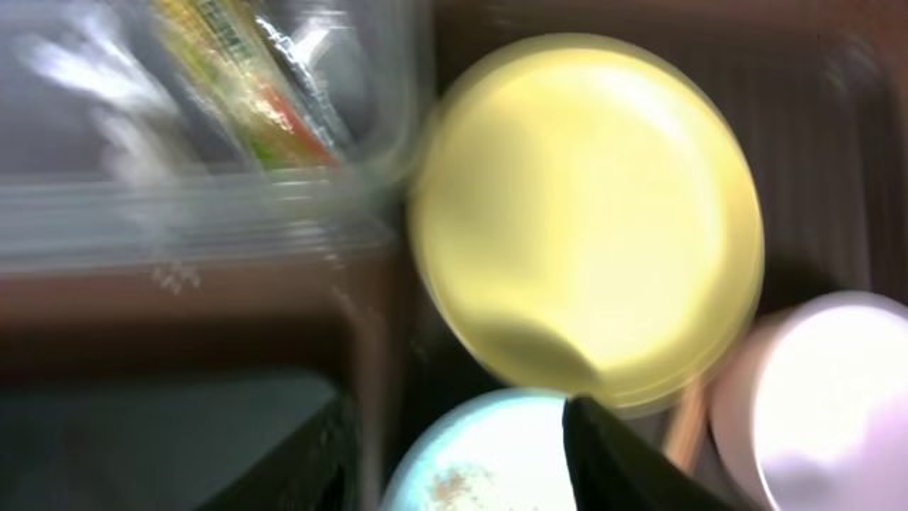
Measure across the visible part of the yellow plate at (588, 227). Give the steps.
Real size ≈ 18.5 cm
Edge pixels: (418, 179), (762, 256)
Size in the image = √((762 - 418)² + (256 - 179)²) = 353 px
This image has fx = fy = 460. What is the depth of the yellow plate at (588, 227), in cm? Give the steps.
Depth = focal length · real size / size in the image = 460 · 18.5 / 353 = 24.1 cm
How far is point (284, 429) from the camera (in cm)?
21.6
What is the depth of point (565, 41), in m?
0.263
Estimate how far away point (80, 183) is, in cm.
21.4
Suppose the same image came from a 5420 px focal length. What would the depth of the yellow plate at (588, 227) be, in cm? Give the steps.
Depth = focal length · real size / size in the image = 5420 · 18.5 / 353 = 284.1 cm
